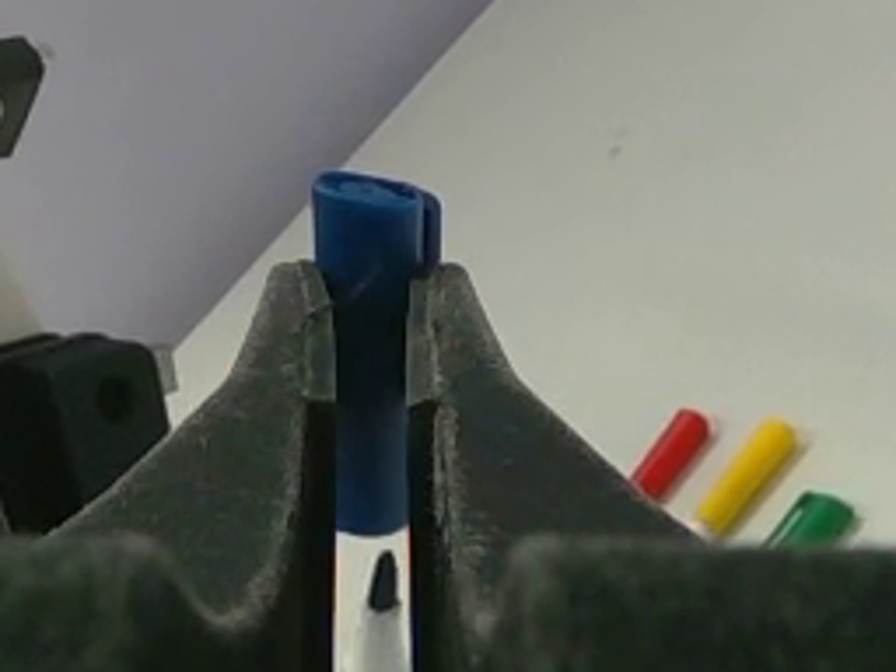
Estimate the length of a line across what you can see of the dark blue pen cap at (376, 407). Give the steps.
True size ≈ 3.5 cm
Opposite edges: (376, 180), (376, 533)
Apparent size = 533 − 180 = 353 px
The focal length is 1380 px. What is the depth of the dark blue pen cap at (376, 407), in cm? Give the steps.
Depth = focal length × true size / apparent size = 1380 × 3.5 / 353 = 13.7 cm
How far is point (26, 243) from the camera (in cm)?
79.3
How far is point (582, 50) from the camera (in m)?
0.74
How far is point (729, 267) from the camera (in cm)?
53.1
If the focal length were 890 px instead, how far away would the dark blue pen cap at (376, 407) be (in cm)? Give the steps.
Depth = focal length × true size / apparent size = 890 × 3.5 / 353 = 8.8 cm
